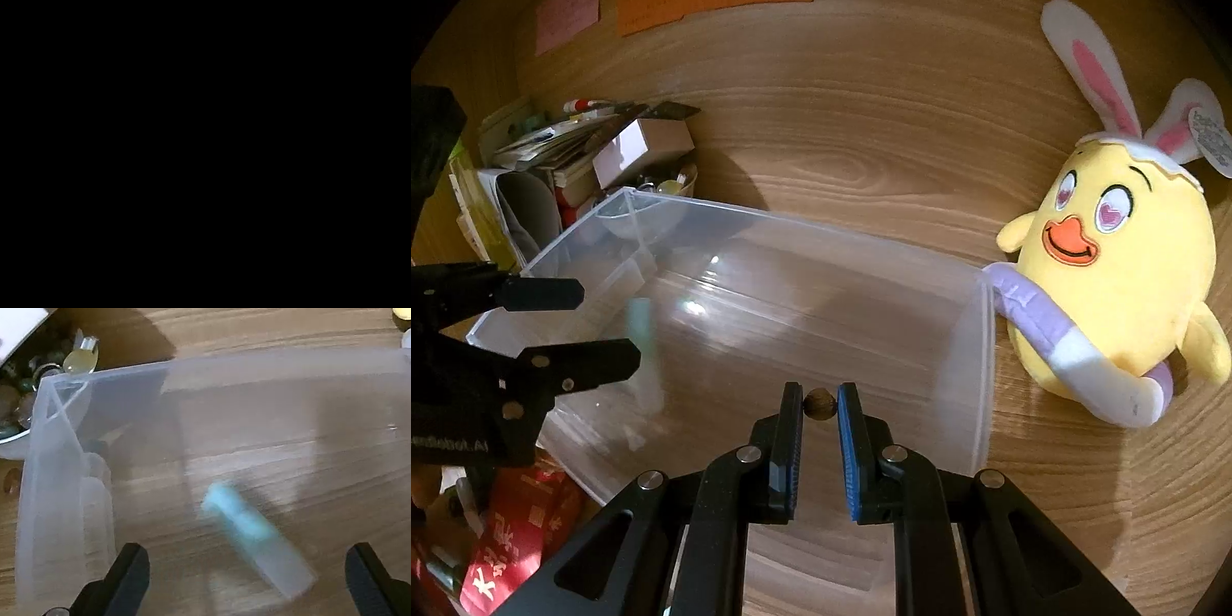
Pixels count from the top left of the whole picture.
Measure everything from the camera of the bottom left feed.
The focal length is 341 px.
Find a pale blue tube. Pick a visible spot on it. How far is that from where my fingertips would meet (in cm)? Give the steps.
Where the fingertips would meet: pixel (247, 550), depth: about 13.1 cm
Pale blue tube: pixel (257, 538), depth: about 18.5 cm
Ahead = object depth - fingertip depth = 18.5 - 13.1 = 5.4 cm
Right of the fingertips: about 0.5 cm
Down from the fingertips: about 0.8 cm
Distance = sqrt(ahead^2 + right^2 + down^2) = sqrt(5.4^2 + 0.5^2 + 0.8^2) = 5.5 cm
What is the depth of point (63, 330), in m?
0.186
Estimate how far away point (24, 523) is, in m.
0.097
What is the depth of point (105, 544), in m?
0.165
